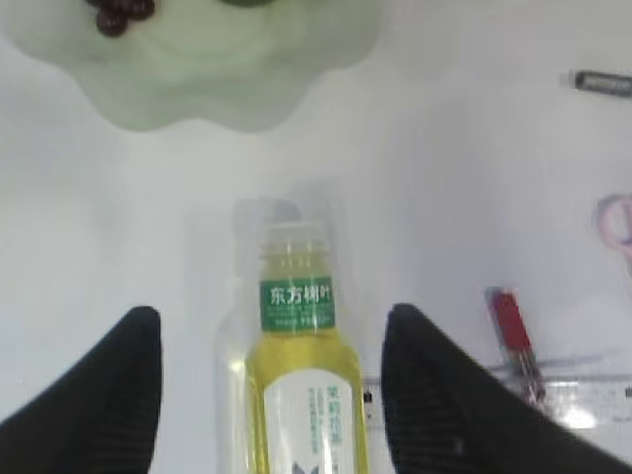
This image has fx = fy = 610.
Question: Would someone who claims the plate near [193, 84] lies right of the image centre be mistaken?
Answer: yes

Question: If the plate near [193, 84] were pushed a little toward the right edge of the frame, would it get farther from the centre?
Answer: no

